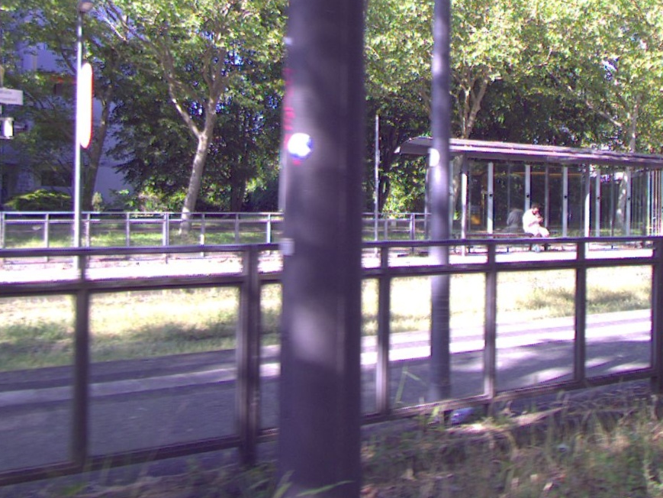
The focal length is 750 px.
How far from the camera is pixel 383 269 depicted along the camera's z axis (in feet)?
12.3

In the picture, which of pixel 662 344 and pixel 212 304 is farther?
pixel 212 304

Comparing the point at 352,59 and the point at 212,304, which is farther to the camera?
the point at 212,304

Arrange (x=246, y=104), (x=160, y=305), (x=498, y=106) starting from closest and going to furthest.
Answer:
(x=160, y=305), (x=246, y=104), (x=498, y=106)

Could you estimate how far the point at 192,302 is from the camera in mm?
10210

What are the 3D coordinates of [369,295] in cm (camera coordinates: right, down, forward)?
(19, 22, 363)

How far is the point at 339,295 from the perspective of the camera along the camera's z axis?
8.93 ft

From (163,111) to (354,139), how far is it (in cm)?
3057

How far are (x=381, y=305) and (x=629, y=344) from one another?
3.24 m

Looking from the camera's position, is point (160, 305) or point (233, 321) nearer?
point (233, 321)

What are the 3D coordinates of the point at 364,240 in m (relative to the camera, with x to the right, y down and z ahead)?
(0.16, -0.04, 3.52)

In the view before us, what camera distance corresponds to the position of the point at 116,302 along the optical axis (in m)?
10.4

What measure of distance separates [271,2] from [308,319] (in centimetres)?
650

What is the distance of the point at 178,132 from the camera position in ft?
111

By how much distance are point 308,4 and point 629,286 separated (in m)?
10.7

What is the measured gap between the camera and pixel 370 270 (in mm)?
3692

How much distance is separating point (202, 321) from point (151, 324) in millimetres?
565

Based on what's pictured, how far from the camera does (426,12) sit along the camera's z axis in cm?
401

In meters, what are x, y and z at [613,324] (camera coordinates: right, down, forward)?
(2.58, 0.65, 6.85)

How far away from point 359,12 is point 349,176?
60 centimetres

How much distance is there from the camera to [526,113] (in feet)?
139

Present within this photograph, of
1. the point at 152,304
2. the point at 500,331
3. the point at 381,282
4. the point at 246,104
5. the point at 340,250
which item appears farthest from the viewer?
the point at 246,104

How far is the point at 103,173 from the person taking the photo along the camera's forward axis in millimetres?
50507
